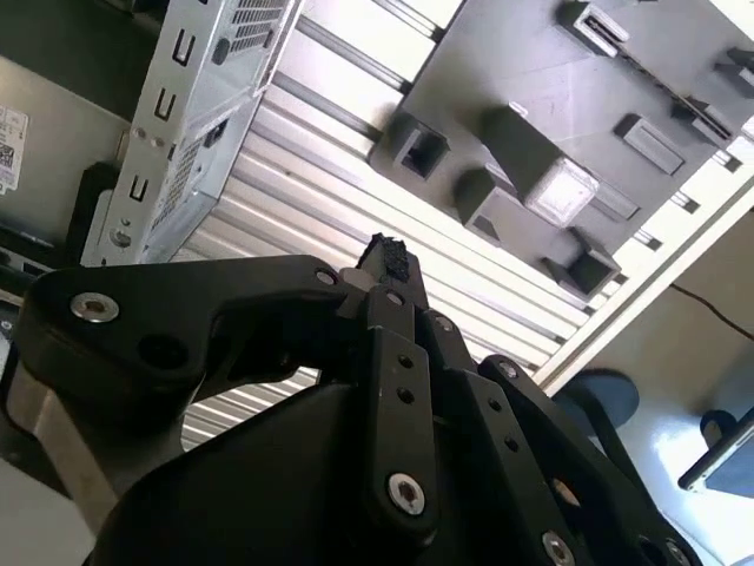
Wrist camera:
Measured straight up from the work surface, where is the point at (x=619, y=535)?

30.8 cm

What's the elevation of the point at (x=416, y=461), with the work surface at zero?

30.6 cm

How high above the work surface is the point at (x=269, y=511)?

31.6 cm

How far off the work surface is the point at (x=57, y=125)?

15.4 cm

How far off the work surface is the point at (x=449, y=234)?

0.0 cm

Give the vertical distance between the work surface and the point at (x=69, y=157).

15.4 cm

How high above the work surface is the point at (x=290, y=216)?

0.0 cm

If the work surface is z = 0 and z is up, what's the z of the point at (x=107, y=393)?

30.5 cm

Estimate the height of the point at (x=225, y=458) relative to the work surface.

31.0 cm

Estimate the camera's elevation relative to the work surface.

35.1 cm

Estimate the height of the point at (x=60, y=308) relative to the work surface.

29.7 cm

